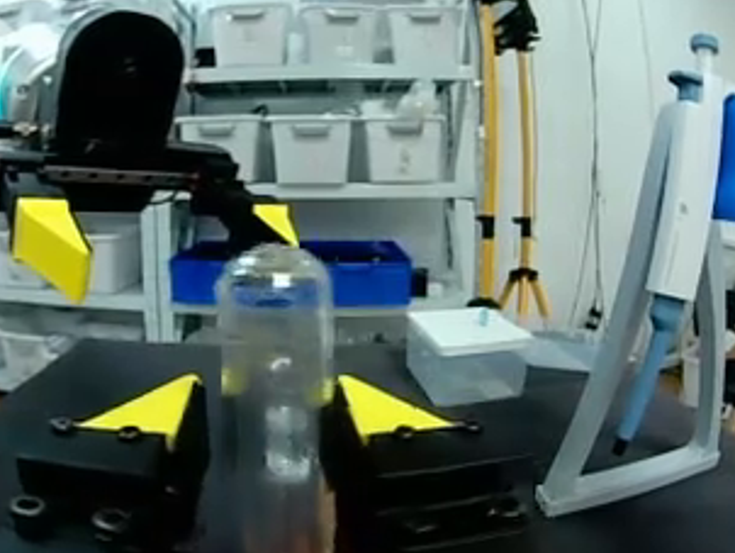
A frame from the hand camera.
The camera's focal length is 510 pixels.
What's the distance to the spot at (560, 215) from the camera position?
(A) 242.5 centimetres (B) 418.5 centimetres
(A)
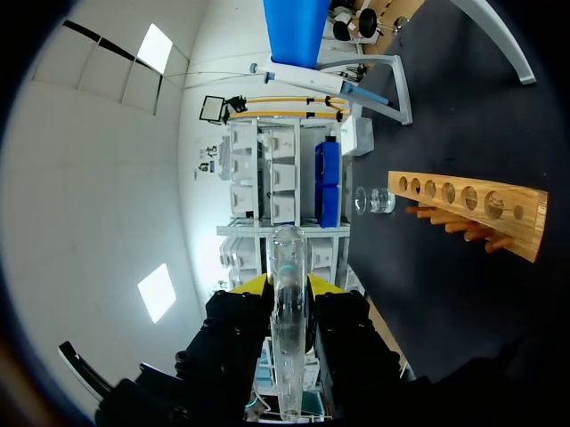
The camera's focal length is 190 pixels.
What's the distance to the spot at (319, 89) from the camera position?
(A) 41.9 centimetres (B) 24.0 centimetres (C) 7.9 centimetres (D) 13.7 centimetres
(B)
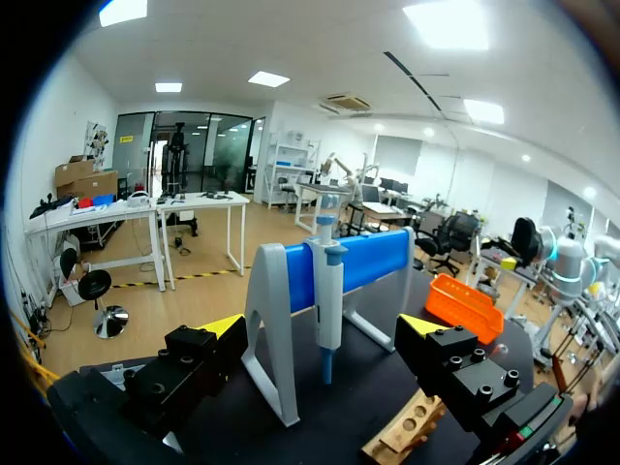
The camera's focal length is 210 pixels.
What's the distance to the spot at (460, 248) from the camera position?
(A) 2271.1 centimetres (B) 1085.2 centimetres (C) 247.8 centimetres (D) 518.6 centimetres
(C)
